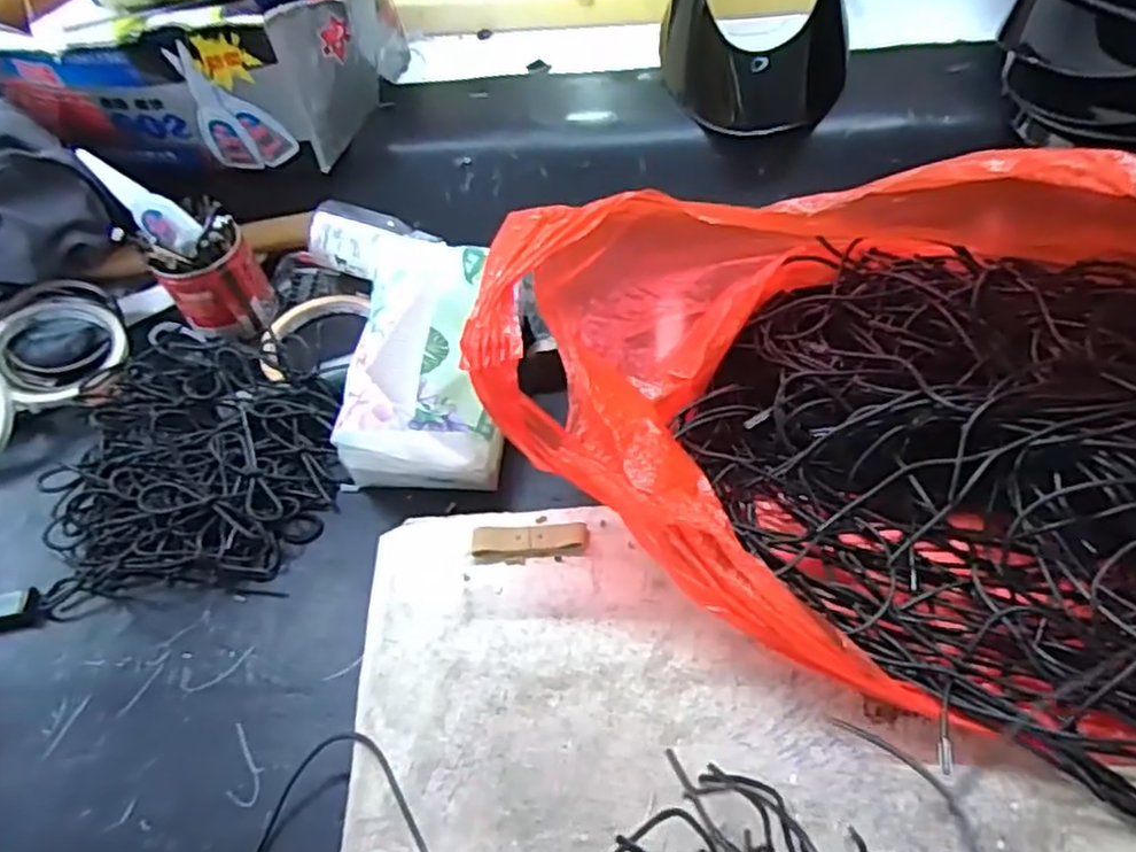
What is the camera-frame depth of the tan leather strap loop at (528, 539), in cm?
40.9
